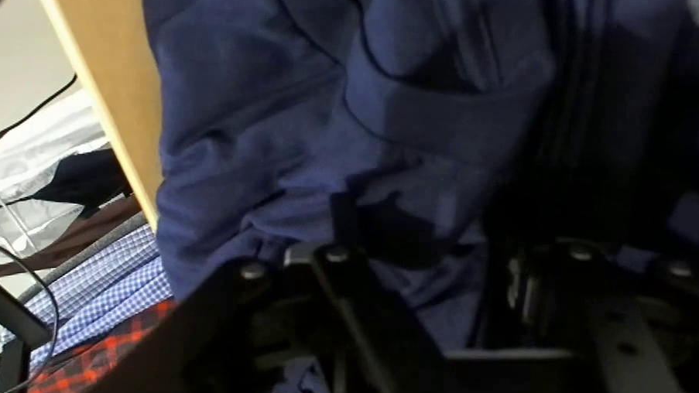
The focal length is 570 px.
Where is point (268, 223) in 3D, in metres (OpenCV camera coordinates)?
(-0.023, 0.007, 0.159)

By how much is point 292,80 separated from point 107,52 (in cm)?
8.5

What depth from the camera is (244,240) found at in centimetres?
16.5

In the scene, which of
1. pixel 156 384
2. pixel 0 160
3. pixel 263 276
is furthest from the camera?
pixel 0 160

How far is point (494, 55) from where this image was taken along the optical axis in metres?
0.127

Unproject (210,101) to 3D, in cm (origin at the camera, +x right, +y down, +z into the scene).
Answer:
(-3.8, -2.6, 15.4)

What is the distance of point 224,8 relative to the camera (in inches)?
5.68

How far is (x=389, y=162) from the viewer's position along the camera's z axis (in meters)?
0.138

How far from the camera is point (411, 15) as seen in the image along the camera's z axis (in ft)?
0.405

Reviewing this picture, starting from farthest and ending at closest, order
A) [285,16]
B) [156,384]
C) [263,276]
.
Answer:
[285,16], [263,276], [156,384]

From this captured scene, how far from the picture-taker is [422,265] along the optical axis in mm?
145

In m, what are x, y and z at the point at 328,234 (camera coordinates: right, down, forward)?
(-0.006, 0.010, 0.150)

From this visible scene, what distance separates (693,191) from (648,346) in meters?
0.058

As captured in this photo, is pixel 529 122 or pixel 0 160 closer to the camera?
pixel 529 122

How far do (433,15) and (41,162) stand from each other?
4.805 feet

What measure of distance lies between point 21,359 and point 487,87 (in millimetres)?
690

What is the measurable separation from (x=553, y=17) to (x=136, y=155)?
0.559ft

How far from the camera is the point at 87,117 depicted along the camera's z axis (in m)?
1.367

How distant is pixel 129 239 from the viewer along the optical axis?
1.069m

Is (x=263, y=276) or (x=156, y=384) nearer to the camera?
(x=156, y=384)

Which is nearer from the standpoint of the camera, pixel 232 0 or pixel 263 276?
pixel 263 276

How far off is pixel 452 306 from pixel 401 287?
17 mm

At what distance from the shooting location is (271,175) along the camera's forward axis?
15.8 cm
